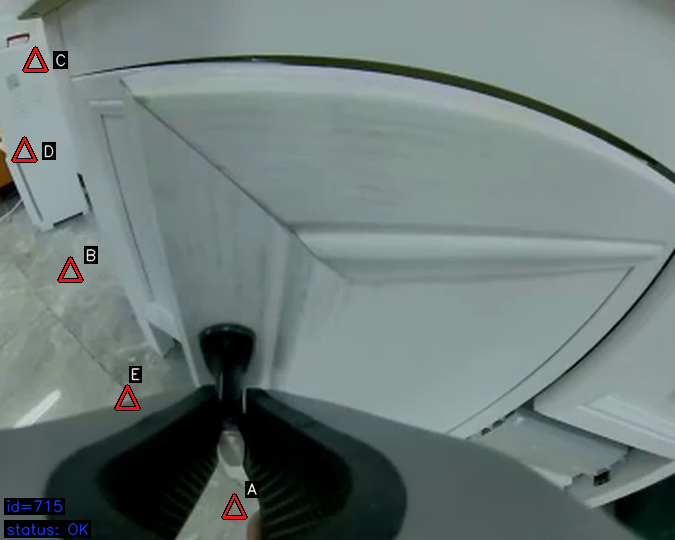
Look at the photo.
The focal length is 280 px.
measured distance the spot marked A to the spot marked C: 163.4 centimeters.
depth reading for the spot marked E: 50.1 centimeters.
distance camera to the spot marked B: 71.4 centimeters.
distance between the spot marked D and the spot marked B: 60.3 centimeters.
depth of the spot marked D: 60.5 centimeters.
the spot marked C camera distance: 48.8 centimeters.
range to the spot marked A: 42.5 centimeters.
